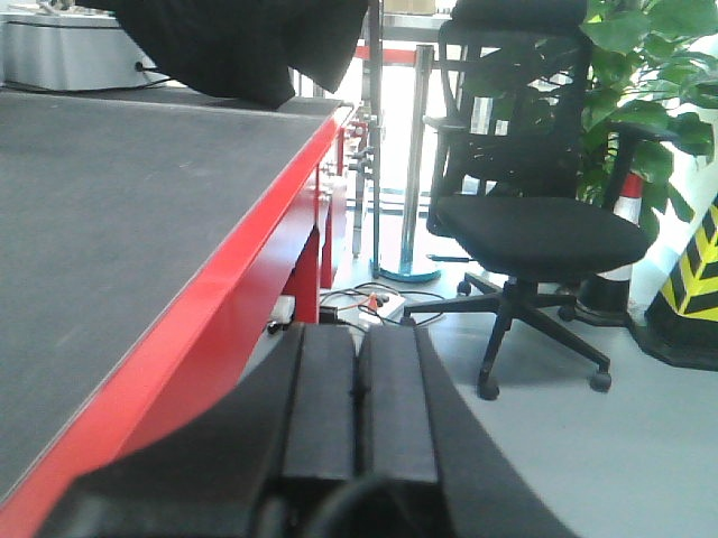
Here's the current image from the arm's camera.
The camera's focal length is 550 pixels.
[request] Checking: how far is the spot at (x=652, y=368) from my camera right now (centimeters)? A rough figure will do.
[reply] About 172 cm
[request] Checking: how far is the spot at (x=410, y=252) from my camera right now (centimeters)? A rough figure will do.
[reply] About 221 cm
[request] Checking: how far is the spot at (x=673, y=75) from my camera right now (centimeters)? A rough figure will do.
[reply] About 209 cm
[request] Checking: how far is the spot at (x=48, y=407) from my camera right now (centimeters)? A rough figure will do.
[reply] About 30 cm
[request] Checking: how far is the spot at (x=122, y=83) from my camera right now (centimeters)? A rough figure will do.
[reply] About 125 cm
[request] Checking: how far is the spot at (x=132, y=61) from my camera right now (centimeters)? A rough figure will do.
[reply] About 126 cm
